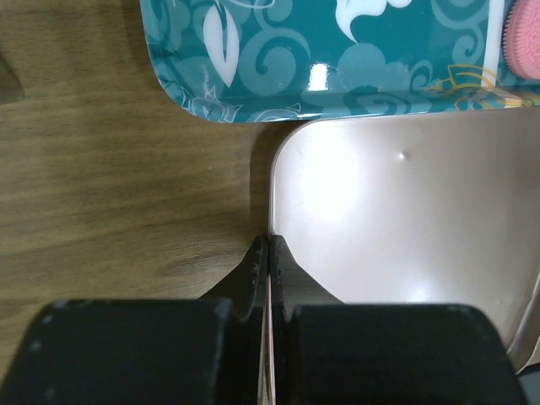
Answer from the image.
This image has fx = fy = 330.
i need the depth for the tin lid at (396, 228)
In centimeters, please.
16.5 cm.
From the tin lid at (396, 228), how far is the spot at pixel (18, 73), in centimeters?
16.5 cm.
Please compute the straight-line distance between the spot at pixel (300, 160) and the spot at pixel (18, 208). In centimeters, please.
10.7 cm.
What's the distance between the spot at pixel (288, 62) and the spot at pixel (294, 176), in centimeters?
4.5 cm.
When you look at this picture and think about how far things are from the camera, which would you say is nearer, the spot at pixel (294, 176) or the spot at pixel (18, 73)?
The spot at pixel (18, 73).
